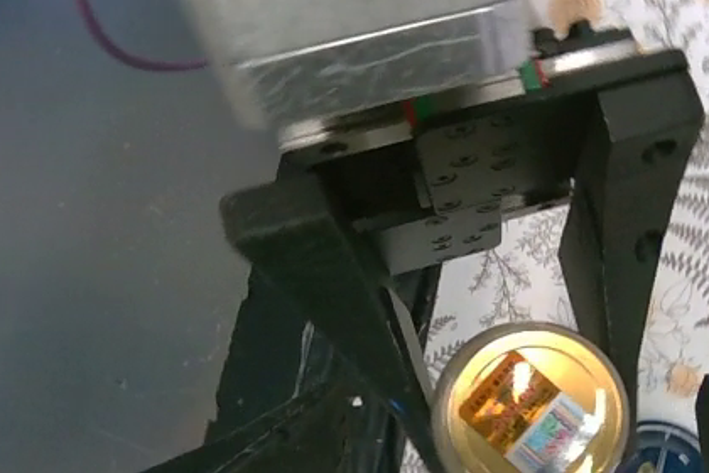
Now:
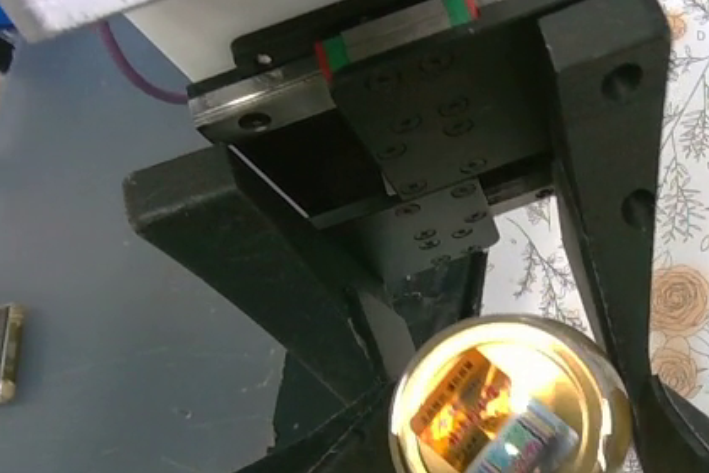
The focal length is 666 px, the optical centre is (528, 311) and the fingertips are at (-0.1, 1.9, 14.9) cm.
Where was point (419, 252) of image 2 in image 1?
[430, 252]
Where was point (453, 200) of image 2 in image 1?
[476, 214]
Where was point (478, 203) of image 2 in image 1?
[495, 217]
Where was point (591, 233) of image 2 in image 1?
[607, 264]
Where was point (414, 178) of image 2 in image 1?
[452, 198]
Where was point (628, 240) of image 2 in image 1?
[636, 271]
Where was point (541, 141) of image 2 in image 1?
[564, 175]
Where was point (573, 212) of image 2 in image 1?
[589, 243]
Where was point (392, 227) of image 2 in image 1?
[416, 232]
